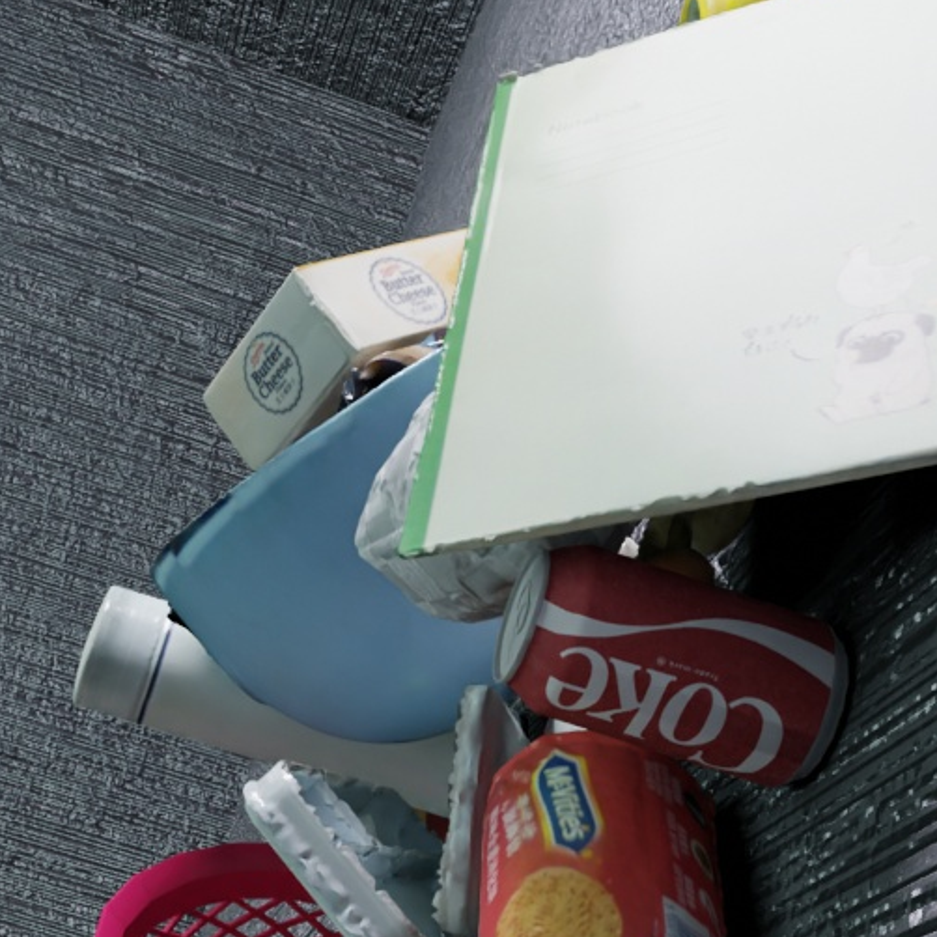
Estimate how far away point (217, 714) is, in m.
0.86
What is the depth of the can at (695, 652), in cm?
51.6
